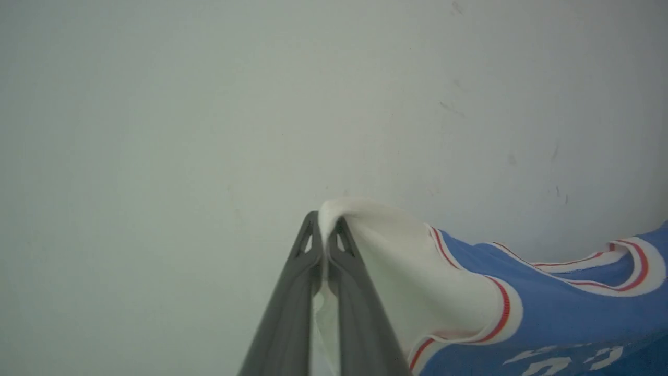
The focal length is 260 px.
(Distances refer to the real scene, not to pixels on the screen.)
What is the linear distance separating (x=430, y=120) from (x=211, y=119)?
0.723 ft

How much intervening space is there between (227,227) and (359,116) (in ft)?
0.59

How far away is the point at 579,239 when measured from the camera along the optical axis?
0.34 m

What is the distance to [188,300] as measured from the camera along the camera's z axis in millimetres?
294

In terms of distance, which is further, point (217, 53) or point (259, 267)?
point (259, 267)

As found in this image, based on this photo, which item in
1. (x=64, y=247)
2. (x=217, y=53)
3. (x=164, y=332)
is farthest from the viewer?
(x=164, y=332)

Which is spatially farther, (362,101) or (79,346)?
(79,346)

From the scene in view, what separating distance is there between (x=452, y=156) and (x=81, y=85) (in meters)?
0.37

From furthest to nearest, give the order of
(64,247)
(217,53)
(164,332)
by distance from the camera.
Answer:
(164,332), (64,247), (217,53)

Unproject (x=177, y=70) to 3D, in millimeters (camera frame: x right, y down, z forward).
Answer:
(-140, -117, 225)

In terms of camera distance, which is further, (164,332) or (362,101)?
(164,332)

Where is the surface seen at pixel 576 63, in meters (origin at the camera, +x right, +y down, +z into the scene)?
(0.271, -0.153, 0.267)

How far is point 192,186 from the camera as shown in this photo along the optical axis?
0.26 metres

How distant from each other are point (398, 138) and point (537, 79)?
16.9cm

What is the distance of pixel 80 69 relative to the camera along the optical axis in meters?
0.21

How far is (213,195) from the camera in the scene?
0.860 ft

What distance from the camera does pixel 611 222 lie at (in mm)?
338

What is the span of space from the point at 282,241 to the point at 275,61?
182 mm

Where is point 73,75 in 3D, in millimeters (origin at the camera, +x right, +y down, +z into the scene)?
(-232, -112, 215)

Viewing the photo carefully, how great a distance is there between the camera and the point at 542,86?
271 millimetres

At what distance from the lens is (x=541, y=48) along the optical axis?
258 mm

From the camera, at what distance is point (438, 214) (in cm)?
30.0

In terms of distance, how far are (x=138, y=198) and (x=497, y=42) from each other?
39.9 cm
